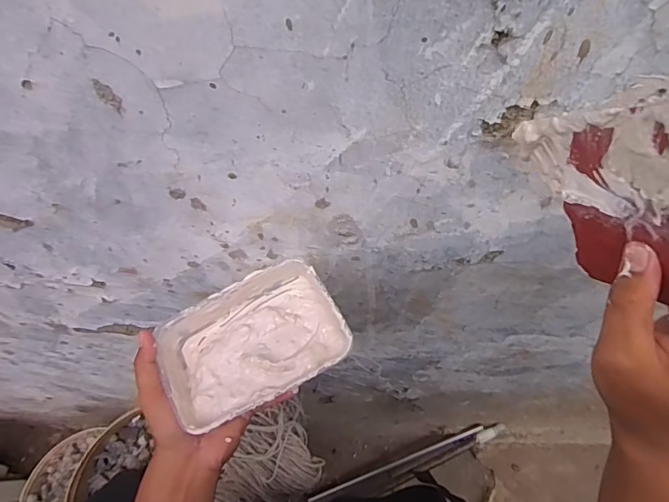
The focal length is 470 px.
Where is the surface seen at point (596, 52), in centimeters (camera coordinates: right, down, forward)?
(15.0, -11.4, 26.5)

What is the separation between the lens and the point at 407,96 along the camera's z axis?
297 mm

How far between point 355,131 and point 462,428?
123.1cm

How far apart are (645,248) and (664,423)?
0.095 metres

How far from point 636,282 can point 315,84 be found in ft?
0.691

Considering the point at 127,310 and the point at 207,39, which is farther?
the point at 127,310

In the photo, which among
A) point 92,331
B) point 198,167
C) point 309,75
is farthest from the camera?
point 92,331

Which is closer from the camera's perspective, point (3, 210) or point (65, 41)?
point (65, 41)

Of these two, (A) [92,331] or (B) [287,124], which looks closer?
(B) [287,124]

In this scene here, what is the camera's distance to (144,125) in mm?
329

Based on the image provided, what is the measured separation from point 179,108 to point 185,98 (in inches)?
0.44

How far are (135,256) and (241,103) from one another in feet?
0.871

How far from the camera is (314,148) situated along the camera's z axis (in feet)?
1.132

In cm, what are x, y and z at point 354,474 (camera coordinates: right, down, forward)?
(6.3, 68.2, 144.3)

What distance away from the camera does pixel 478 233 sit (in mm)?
441

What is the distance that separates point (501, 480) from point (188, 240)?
52.01 inches

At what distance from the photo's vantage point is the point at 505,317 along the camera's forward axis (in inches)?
24.64

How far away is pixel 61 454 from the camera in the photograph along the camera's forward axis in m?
1.166

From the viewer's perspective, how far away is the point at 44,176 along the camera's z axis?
1.269 feet

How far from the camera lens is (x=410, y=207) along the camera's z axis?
407mm

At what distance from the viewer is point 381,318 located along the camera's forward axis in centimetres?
63.3

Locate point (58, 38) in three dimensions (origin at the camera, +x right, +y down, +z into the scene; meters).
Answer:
(-0.155, -0.120, 0.271)

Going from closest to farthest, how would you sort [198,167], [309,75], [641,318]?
1. [641,318]
2. [309,75]
3. [198,167]
